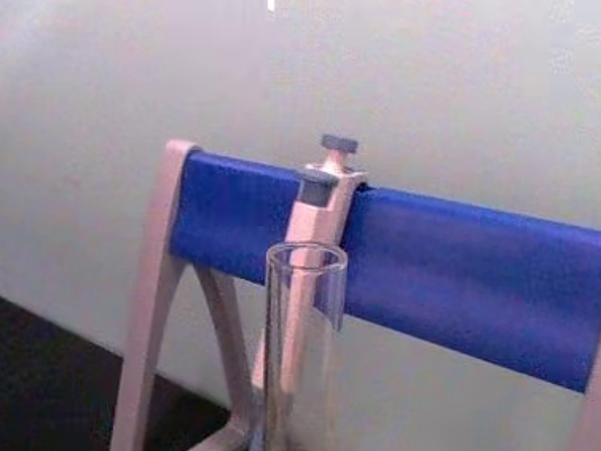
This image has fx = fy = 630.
Prompt: Work out whether the spot at pixel x=600, y=305 or the tube @ x=303, y=357 is the more distant one.
Response: spot at pixel x=600, y=305

Prompt: I need to know which is nearer the camera, the spot at pixel x=598, y=365 or the spot at pixel x=396, y=370.
Response: spot at pixel x=598, y=365

Prompt: Check which of the spot at pixel x=67, y=250 and the spot at pixel x=279, y=59 is farther from the camera.
Response: spot at pixel x=67, y=250

Prompt: At what distance from the camera does the spot at pixel x=5, y=440 appear? [millimeters] Digits only.
Response: 518

Prompt: How far is it from the tube @ x=303, y=357 over to the spot at pixel x=396, y=370? [millimeters] Digits only.
Response: 369

Prompt: How much distance separates the camera from the spot at pixel x=561, y=378? [millimeters] Digits only.
Response: 272

